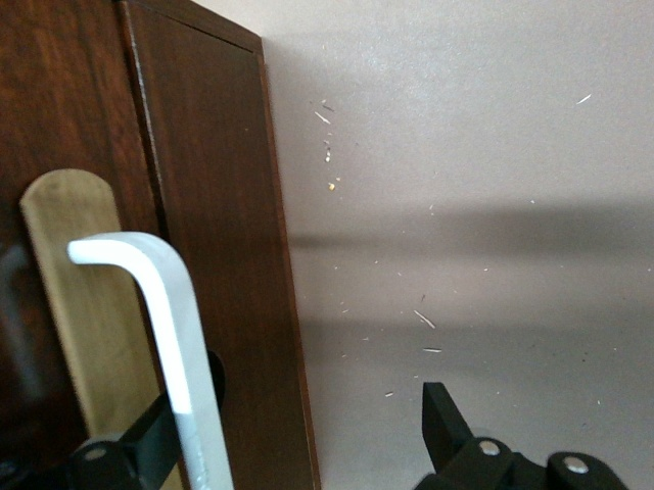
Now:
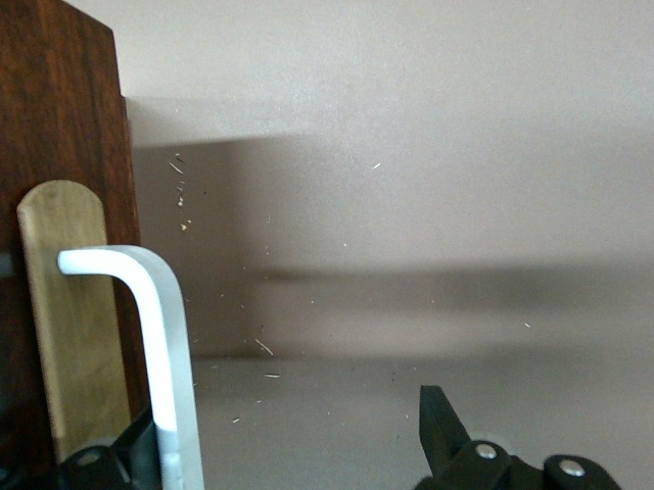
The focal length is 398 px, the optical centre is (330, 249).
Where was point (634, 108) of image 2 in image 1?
out of view
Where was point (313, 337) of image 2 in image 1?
[484, 309]
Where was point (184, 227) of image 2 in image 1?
[332, 186]
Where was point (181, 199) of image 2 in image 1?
[329, 154]
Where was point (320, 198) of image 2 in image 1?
[503, 144]
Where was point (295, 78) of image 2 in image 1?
out of view
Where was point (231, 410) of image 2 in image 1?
[383, 384]
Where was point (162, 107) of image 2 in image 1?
[305, 45]
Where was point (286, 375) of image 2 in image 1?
[449, 350]
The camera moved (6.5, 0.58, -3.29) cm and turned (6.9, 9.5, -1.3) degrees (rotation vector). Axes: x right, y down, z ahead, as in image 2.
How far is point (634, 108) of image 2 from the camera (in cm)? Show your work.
In image 1: out of view, so can't triangulate
Depth by eye ≈ 23.3 cm
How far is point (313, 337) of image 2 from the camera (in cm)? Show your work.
In image 1: (484, 309)
Lens distortion: small
Corrected for the turn = (484, 309) rotated by (-6.9, -9.5, 1.3) degrees = (413, 358)
Disparity in x = 413 - 313 = 100 px
Pixels from centre = 413 - 330 = 83 px
Depth = (focal length * move right - pixels from centre * move ahead) / disparity = (398 * 6.5 - 83 * (-3.29)) / 100 = (2587 - (-273.07)) / 100 = 2860.07 / 100 = 28.6 cm
